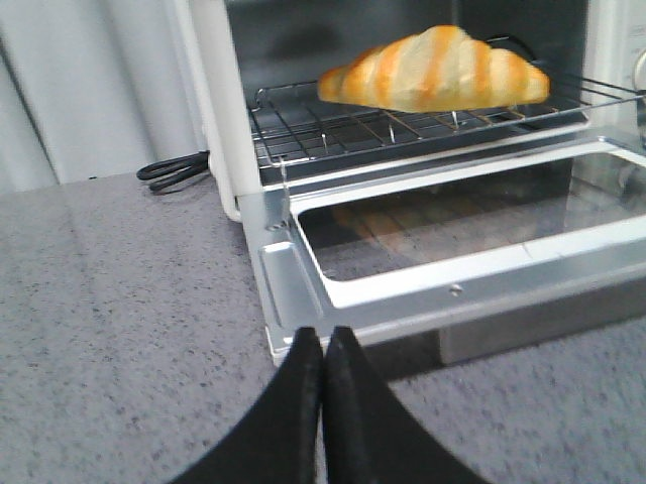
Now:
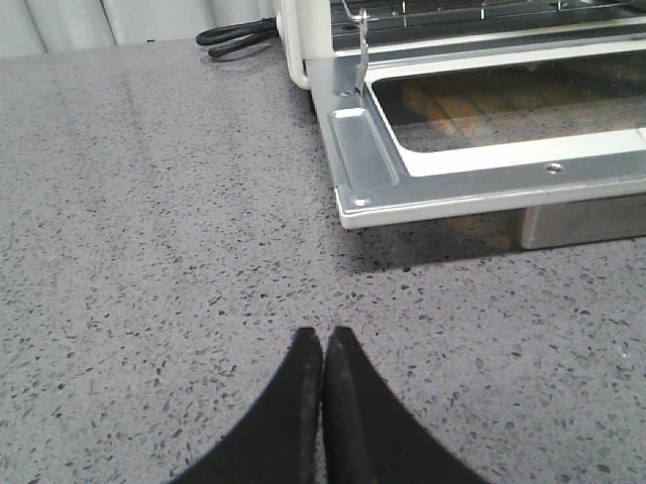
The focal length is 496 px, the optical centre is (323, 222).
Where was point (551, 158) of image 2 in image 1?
[453, 279]
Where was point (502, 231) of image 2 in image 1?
[423, 348]
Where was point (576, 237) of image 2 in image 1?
[487, 348]
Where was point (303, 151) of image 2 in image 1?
[241, 280]
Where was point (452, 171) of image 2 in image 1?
[370, 300]
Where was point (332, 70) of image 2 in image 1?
[261, 204]
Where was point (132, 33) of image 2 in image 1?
[75, 172]
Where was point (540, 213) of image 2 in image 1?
[451, 331]
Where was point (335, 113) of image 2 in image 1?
[265, 248]
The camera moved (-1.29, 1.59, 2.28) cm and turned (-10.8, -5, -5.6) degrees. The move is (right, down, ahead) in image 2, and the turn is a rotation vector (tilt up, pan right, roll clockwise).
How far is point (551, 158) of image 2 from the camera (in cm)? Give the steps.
Same point in image 1: (453, 279)
Lens distortion: small
With the camera's turn undone = (453, 279) rotated by (10.8, 5, 5.6) degrees = (498, 200)
Parallax in x = 498 - 551 = -53 px
Pixels from centre = 498 - 323 = 175 px
Depth = (focal length * move right - pixels from centre * move ahead) / parallax = (496 * (-1.29) - 175 * 2.28) / (-53) = (-639.84 - 399) / (-53) = -1038.84 / (-53) = 19.6 cm
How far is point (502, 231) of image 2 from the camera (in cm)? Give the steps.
Same point in image 1: (423, 348)
Lens distortion: small
With the camera's turn undone = (423, 348) rotated by (10.8, 5, 5.6) degrees = (457, 265)
Parallax in x = 457 - 502 = -45 px
Pixels from centre = 457 - 323 = 134 px
Depth = (focal length * move right - pixels from centre * move ahead) / parallax = (496 * (-1.29) - 134 * 2.28) / (-45) = (-639.84 - 305.52) / (-45) = -945.36 / (-45) = 21.0 cm
